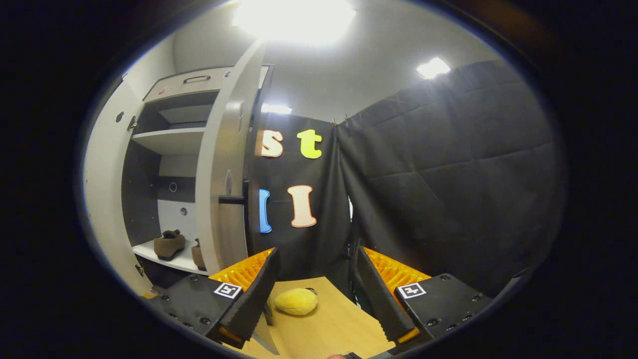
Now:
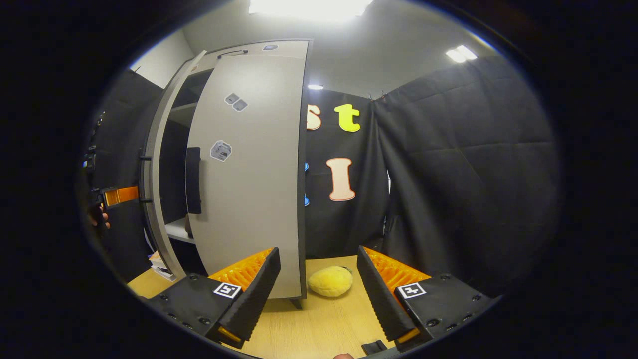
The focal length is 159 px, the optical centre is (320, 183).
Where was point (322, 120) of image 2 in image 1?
[284, 147]
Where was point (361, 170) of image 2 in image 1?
[322, 197]
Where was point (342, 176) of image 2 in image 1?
[303, 203]
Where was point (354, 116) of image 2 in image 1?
[316, 143]
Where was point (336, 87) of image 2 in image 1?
[301, 111]
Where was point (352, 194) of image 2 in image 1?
[313, 220]
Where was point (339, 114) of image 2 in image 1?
[301, 141]
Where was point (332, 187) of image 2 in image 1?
[293, 214]
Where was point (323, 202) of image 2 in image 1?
[285, 228]
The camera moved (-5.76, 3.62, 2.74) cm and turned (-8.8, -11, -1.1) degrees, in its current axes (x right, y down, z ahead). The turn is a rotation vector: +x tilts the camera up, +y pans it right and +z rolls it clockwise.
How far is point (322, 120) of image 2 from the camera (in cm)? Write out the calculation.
Same point in image 1: (284, 147)
Lens distortion: too large to triangulate
Depth ≈ 106.6 cm
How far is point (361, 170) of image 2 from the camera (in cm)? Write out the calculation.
Same point in image 1: (322, 197)
Lens distortion: small
With the camera's turn undone = (322, 197) rotated by (8.8, 11, 1.1) degrees = (353, 173)
Disparity in x = 353 − 361 = -8 px, too small to triangulate
Depth ≈ 110.2 cm
